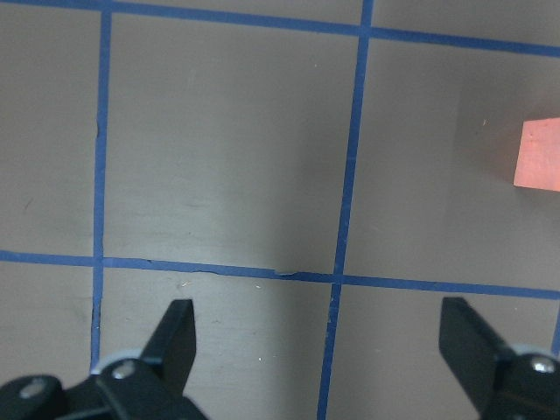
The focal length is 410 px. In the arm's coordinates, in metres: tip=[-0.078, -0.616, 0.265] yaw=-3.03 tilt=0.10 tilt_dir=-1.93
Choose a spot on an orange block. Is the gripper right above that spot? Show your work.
Orange block: pixel (537, 171)
Going straight down, the gripper lands at: (292, 218)
Gap right in the picture ≈ 0.223 m
Gap up in the picture ≈ 0.047 m
Picture right, in the arm's axes = (cos(yaw), sin(yaw)) = (cos(-3.03), sin(-3.03)) = (-0.994, -0.111)
Picture up, in the arm's axes = (-sin(yaw), cos(yaw)) = (0.111, -0.994)
Move = gap right × picture right + gap up × picture up = 0.223 × (-0.994, -0.111) + 0.047 × (0.111, -0.994) = (-0.216, -0.071) m
Goal = tip + move = (-0.078, -0.616) + (-0.216, -0.071) = (-0.294, -0.687) m
Distance to move = √((-0.216)² + (-0.071)²) = 0.227 m
Lined up (within 0.02 m)? 0.227 ≥ 0.02, so no
